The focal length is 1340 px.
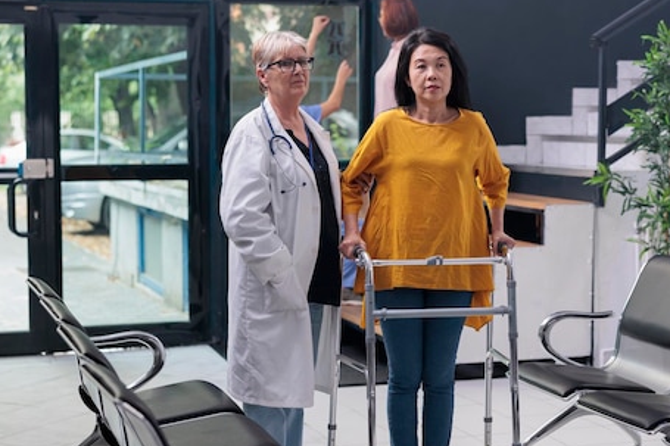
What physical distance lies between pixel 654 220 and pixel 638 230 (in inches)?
6.5

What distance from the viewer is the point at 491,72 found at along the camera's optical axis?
7.94 m

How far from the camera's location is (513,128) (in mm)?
8024

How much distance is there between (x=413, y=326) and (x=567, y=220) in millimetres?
2642

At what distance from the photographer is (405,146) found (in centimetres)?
442

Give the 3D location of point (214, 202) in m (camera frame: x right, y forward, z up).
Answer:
(-0.70, 7.75, 0.12)

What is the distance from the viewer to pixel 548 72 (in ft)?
26.5

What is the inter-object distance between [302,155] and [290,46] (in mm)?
348

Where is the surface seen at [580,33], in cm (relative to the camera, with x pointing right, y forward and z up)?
(148, 812, 115)

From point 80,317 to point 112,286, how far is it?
0.86ft

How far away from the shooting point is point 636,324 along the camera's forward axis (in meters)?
5.23

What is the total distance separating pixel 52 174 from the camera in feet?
24.5

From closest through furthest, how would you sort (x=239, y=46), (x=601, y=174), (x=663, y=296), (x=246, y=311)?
(x=246, y=311) < (x=663, y=296) < (x=601, y=174) < (x=239, y=46)

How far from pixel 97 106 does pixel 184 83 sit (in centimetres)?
52

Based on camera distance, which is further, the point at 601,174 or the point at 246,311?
the point at 601,174

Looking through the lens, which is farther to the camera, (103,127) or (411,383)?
(103,127)

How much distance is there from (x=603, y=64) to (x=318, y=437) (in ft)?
8.50

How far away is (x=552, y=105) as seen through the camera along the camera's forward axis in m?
8.11

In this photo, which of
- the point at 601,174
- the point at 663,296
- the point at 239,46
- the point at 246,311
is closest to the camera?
the point at 246,311

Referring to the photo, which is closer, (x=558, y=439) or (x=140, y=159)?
(x=558, y=439)

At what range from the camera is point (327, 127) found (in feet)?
26.2

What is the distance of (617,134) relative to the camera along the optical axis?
7793mm

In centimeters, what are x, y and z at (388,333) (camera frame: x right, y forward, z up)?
(18, 443, -37)
